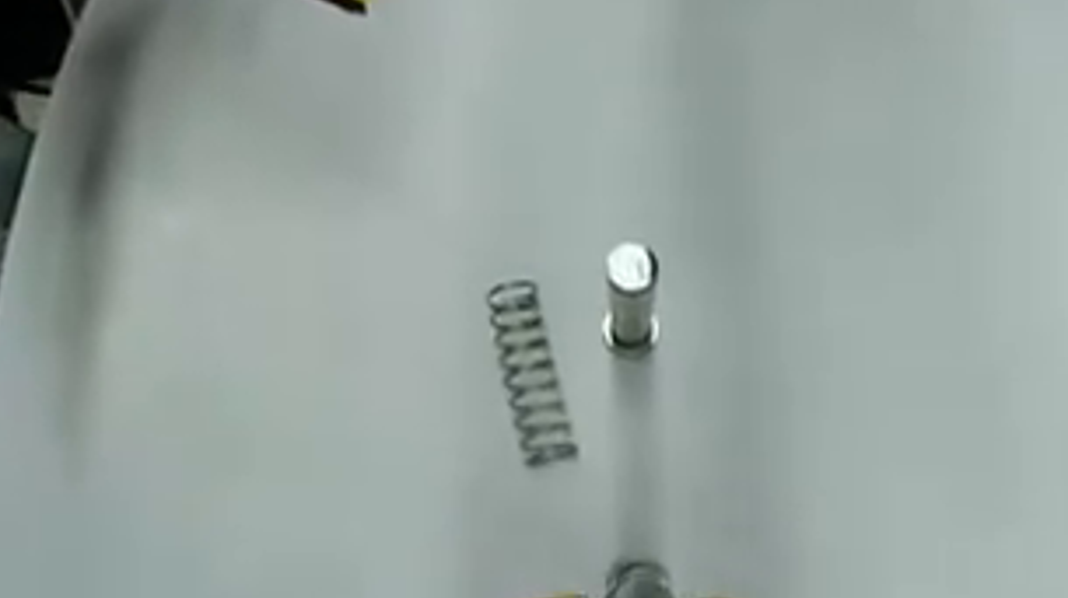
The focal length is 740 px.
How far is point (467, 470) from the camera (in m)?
0.209
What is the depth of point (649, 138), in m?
0.243
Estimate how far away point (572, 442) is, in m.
0.211
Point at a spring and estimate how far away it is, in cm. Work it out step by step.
Location: (512, 305)
Edge pixels: (506, 285), (551, 462)
Apparent size = √((551 − 506)² + (462 − 285)²) = 183 px
True size ≈ 5.5 cm
Depth = focal length × true size ÷ apparent size = 740 × 5.5 ÷ 183 = 22.2 cm
